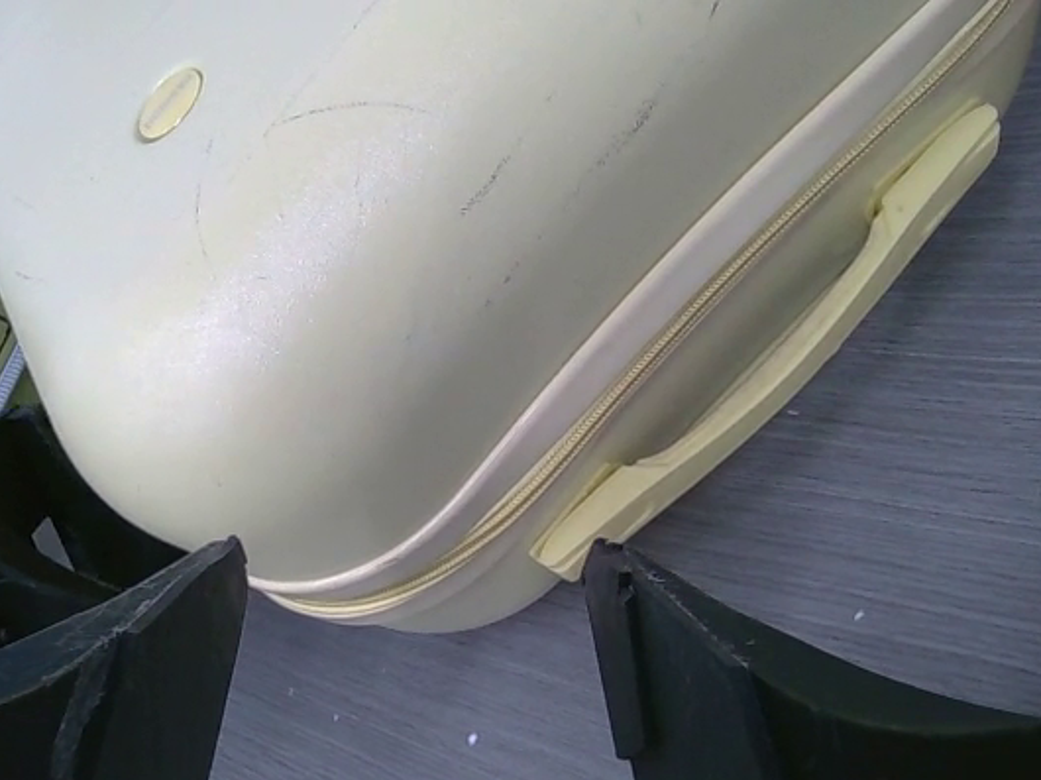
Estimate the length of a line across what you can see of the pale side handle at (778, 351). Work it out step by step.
True size: about 21.7 cm
Endpoints: (556, 574), (999, 131)
Apparent size = sqrt((999 - 556)^2 + (574 - 131)^2) = 626 px
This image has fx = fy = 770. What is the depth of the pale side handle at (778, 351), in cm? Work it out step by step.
Distance from the camera = focal length * true size / apparent size = 770 * 21.7 / 626 = 26.7 cm
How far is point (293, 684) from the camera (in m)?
0.419
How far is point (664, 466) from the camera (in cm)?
27.2
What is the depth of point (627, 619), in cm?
13.1
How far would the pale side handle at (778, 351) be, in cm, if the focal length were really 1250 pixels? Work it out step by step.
Distance from the camera = focal length * true size / apparent size = 1250 * 21.7 / 626 = 43.3 cm
